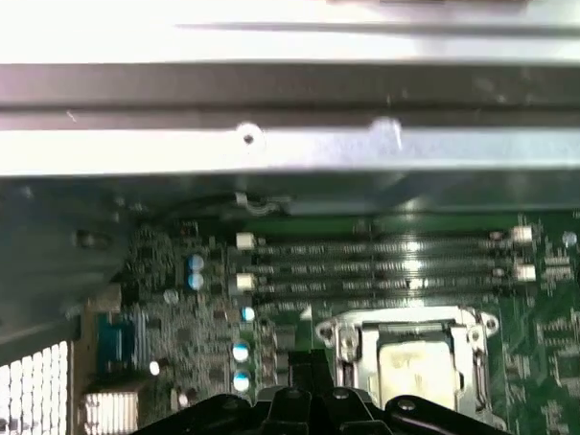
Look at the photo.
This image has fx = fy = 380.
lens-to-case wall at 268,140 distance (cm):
6
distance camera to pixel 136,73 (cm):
6
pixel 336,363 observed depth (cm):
20
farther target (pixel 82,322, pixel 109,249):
pixel 82,322
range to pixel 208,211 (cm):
19
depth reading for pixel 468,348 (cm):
20
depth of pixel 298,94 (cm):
6
